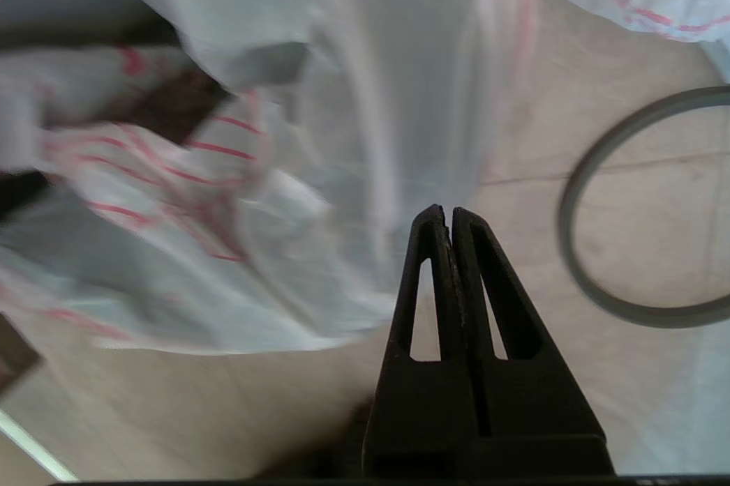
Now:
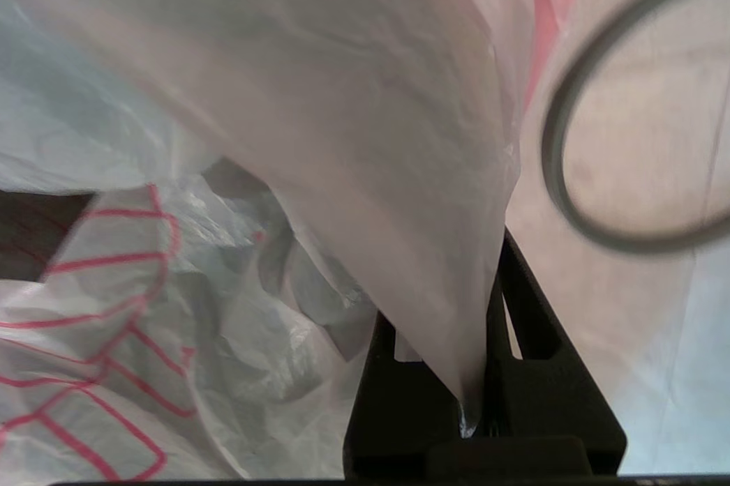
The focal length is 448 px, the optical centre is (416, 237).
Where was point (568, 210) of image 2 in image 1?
[580, 277]
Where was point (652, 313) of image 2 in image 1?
[660, 382]
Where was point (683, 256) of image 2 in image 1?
[688, 332]
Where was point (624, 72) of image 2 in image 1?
[627, 170]
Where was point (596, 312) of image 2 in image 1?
[606, 373]
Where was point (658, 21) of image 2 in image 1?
[653, 134]
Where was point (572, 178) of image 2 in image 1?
[583, 250]
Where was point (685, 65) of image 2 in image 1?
[679, 169]
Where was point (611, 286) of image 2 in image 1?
[620, 350]
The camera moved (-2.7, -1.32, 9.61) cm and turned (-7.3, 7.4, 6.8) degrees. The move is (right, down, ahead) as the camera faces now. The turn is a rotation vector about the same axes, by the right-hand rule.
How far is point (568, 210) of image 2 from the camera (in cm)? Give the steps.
In image 1: (580, 277)
Lens distortion: small
Without the rotation = (580, 277) rotated by (7.3, -7.4, -6.8) degrees = (517, 204)
Shift in x = 517 - 568 = -51 px
Pixels from centre = 517 - 416 = 101 px
Depth = (focal length × move right - pixels from centre × move ahead) / shift = (448 × (-2.7) - 101 × 9.61) / (-51) = (-1209.6 - 970.61) / (-51) = -2180.21 / (-51) = 42.7 cm
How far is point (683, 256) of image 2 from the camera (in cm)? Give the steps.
In image 1: (688, 332)
Lens distortion: small
Without the rotation = (688, 332) rotated by (7.3, -7.4, -6.8) degrees = (616, 243)
Shift in x = 616 - 683 = -67 px
Pixels from centre = 616 - 416 = 200 px
Depth = (focal length × move right - pixels from centre × move ahead) / shift = (448 × (-2.7) - 200 × 9.61) / (-67) = (-1209.6 - 1922) / (-67) = -3131.6 / (-67) = 46.7 cm
